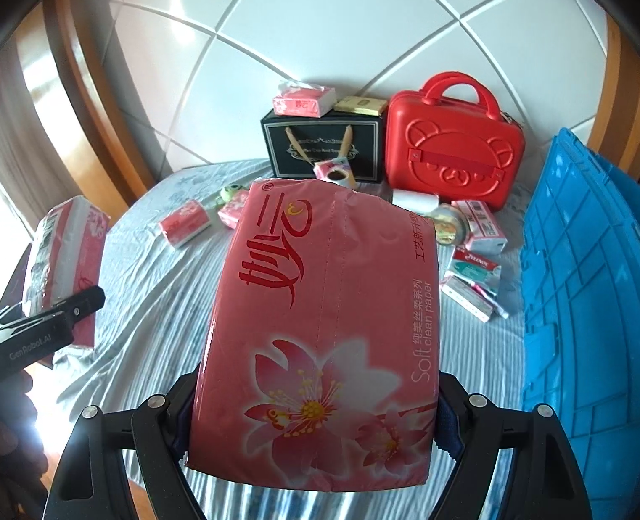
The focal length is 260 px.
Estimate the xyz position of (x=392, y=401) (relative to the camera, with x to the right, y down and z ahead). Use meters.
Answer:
(0.023, 0.045, 0.071)

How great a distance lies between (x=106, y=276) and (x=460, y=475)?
80.8 centimetres

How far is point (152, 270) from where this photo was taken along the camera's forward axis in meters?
0.528

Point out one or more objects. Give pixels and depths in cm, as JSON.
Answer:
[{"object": "pink flowered tissue pack", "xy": [323, 322], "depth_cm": 7.8}, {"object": "green toy", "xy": [230, 192], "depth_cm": 58.1}, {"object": "black gift bag", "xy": [323, 147], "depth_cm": 56.7}]

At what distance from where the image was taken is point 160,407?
2.45 inches

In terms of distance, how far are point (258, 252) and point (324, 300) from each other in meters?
0.027

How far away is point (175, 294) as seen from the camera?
18.67 inches

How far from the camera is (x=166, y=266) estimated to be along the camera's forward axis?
527 mm

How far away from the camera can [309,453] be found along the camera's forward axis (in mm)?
62

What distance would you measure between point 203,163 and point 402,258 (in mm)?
922

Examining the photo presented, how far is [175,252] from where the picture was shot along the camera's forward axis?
0.551 meters

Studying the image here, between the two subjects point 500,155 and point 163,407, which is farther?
point 500,155

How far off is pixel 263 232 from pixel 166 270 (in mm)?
544

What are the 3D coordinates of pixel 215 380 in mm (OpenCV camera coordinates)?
(-32, 37, 69)

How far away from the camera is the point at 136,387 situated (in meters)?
0.351

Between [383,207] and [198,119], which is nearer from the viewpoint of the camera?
[383,207]

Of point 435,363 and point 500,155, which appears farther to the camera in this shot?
point 500,155

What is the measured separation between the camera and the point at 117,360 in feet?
1.231
